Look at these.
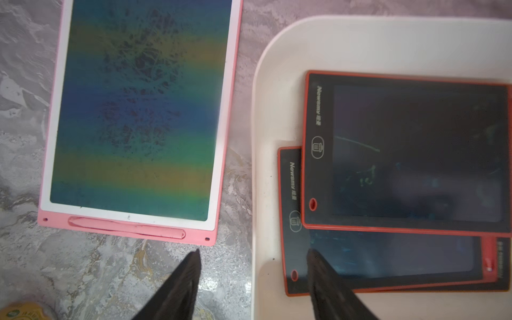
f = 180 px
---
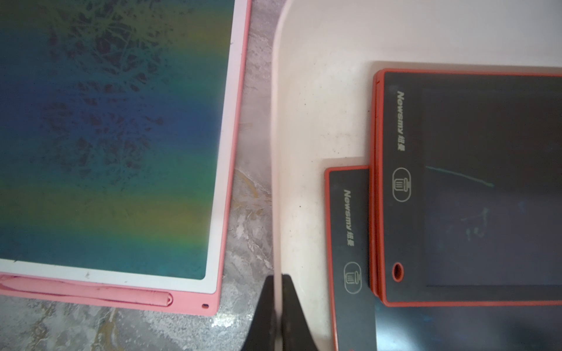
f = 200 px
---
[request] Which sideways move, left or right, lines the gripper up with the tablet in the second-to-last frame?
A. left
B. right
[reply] B
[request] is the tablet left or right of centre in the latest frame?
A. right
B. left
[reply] A
